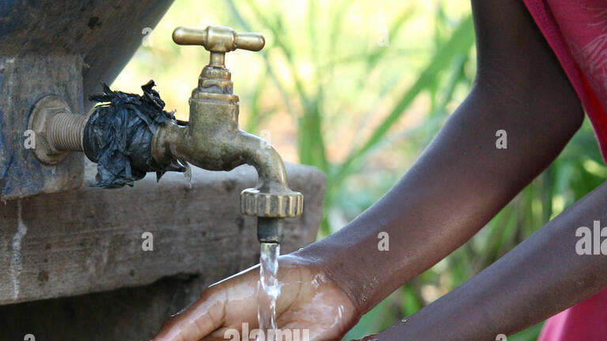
**Question:** Camera-to-black plastic wrapping on pipe located at (126,137) range?
1. 99 centimeters
2. 206 centimeters
**Answer:** 1. 99 centimeters

**Question:** What depth would a depth sensor at the camera report for the brass tap located at (192,137)?
1. 206 centimeters
2. 47 centimeters
3. 98 centimeters
4. 431 centimeters
**Answer:** 3. 98 centimeters

**Question:** Seen from the camera, which is farther off, the spot at (227,214) or the spot at (24,137)?
1. the spot at (227,214)
2. the spot at (24,137)
**Answer:** 1. the spot at (227,214)

**Question:** depth of the spot at (80,210)
1. 109 centimeters
2. 950 centimeters
3. 461 centimeters
4. 224 centimeters
**Answer:** 1. 109 centimeters

